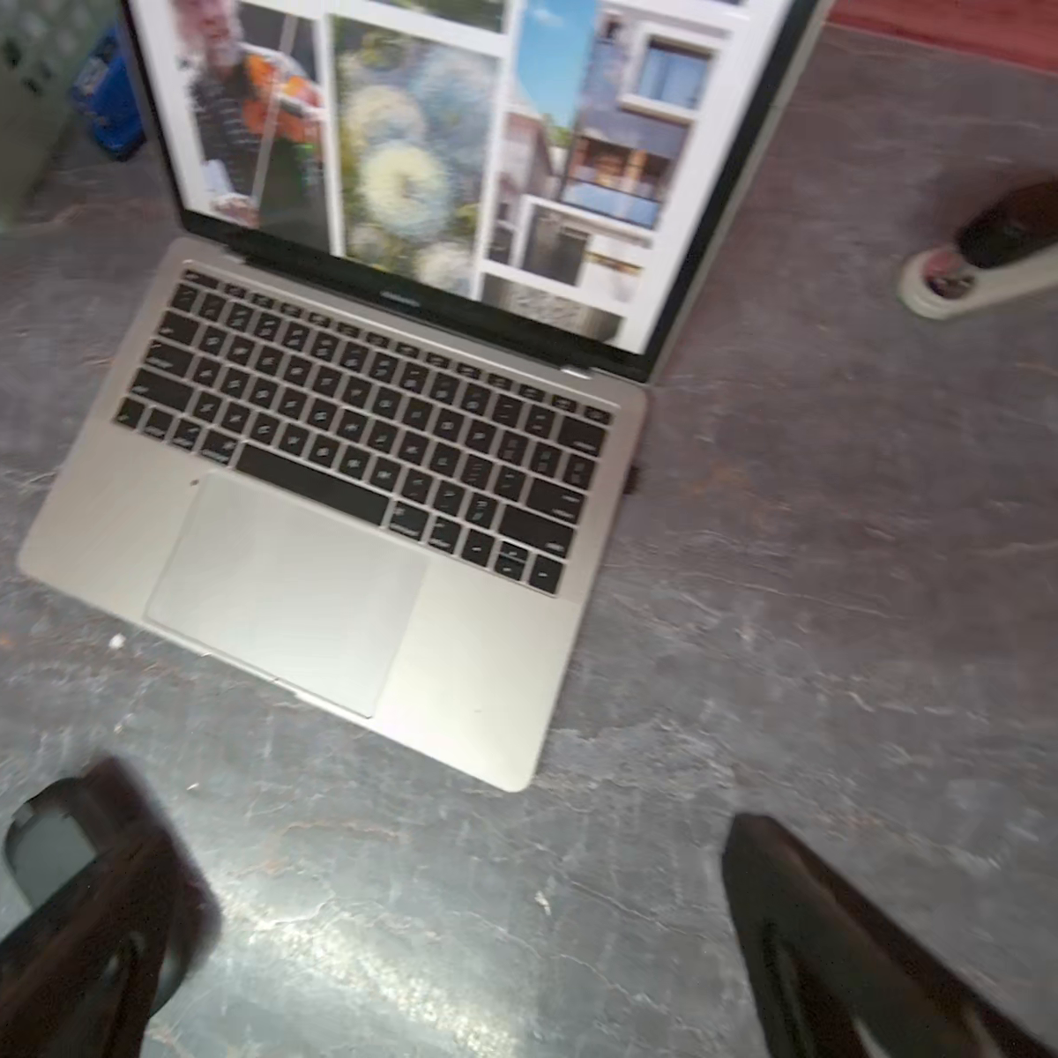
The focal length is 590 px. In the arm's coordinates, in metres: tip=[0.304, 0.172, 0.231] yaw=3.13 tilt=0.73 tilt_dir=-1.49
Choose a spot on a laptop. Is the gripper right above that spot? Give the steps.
Laptop: pixel (462, 178)
Going straight down, the gripper lands at: (482, 739)
Error right in the image ≈ -0.006 m
Error up in the image ≈ 0.245 m
Image right, in the arm's axes = (cos(yaw), sin(yaw)) = (cos(3.13), sin(3.13)) = (-1.000, 0.012)
Image up, in the arm's axes = (-sin(yaw), cos(yaw)) = (-0.012, -1.000)
Move = error right × image right + error up × image up = -0.006 × (-1.000, 0.012) + 0.245 × (-0.012, -1.000) = (0.003, -0.245) m
Target = tip + move = (0.304, 0.172) + (0.003, -0.245) = (0.307, -0.073) m
Length of the move = √(0.003² + (-0.245)²) = 0.245 m
Lined up (within 0.02 m)? 0.245 ≥ 0.02, so no
